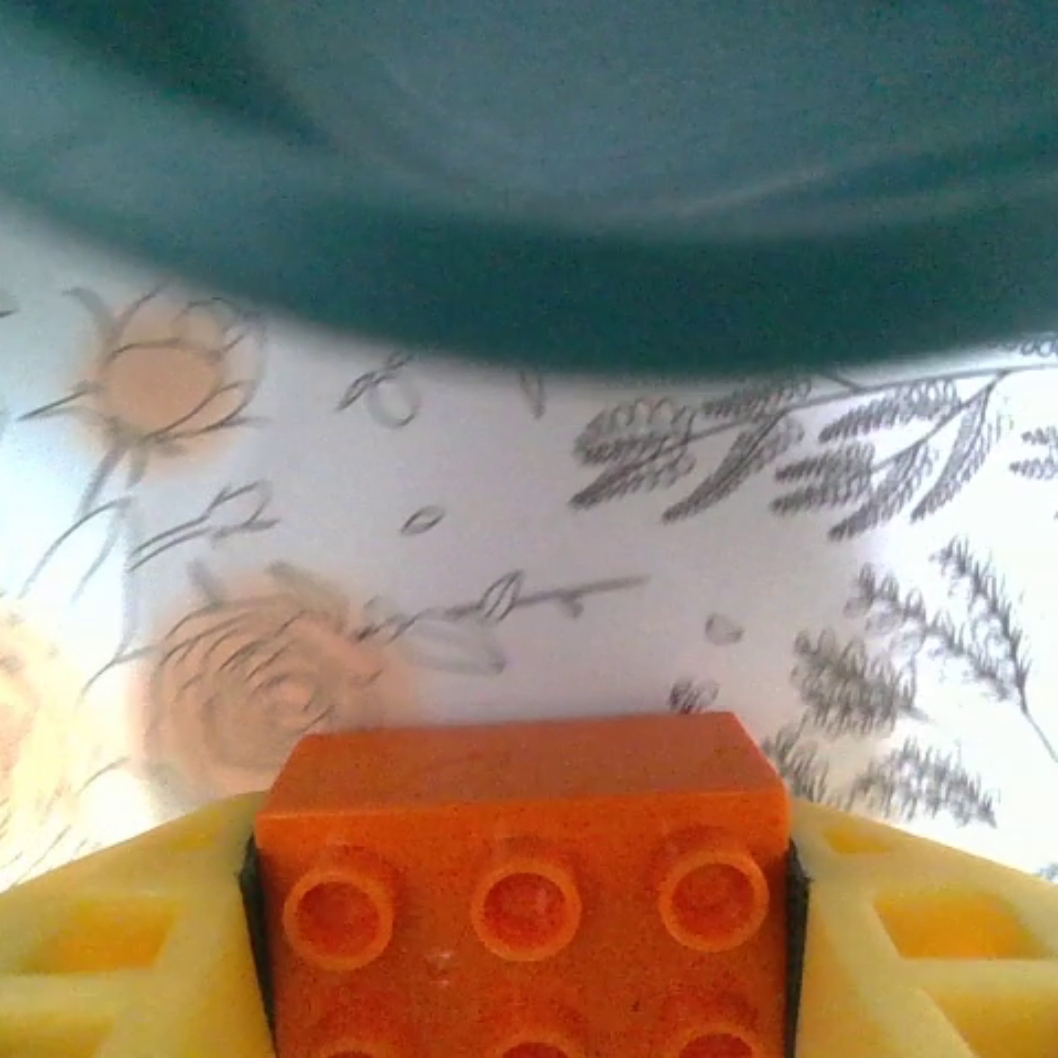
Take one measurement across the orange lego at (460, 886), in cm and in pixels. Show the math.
Physical size ≈ 4.3 cm
Opposite edges: (265, 886), (785, 886)
Size in the image = 785 - 265 = 520 px
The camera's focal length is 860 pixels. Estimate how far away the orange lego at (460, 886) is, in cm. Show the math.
Distance from the camera = focal length * physical size / size in the image = 860 * 4.3 / 520 = 7.1 cm
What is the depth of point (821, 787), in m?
0.100
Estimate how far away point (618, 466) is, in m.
0.095
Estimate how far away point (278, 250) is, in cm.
9.1
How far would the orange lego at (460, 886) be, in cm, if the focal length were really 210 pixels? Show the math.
Distance from the camera = focal length * physical size / size in the image = 210 * 4.3 / 520 = 1.7 cm
